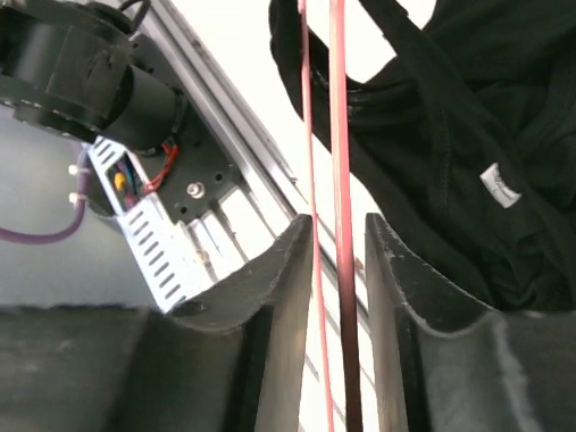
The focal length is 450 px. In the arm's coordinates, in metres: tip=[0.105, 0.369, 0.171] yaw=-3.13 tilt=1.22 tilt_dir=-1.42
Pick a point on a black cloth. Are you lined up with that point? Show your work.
Black cloth: at (550, 71)
Spot straight below the gripper: (427, 266)
Offset right in the image ≈ 0.085 m
Offset up in the image ≈ 0.106 m
Image right, in the arm's axes = (cos(yaw), sin(yaw)) = (cos(-3.13), sin(-3.13)) = (-1.000, -0.012)
Image up, in the arm's axes = (-sin(yaw), cos(yaw)) = (0.012, -1.000)
Move = offset right * image right + offset up * image up = 0.085 * (-1.000, -0.012) + 0.106 * (0.012, -1.000) = (-0.084, -0.107) m
Target = tip + move = (0.105, 0.369) + (-0.084, -0.107) = (0.021, 0.262) m
Length of the move = sqrt((-0.084)^2 + (-0.107)^2) = 0.136 m
Lined up (within 0.02 m)? 0.136 >= 0.02, so no
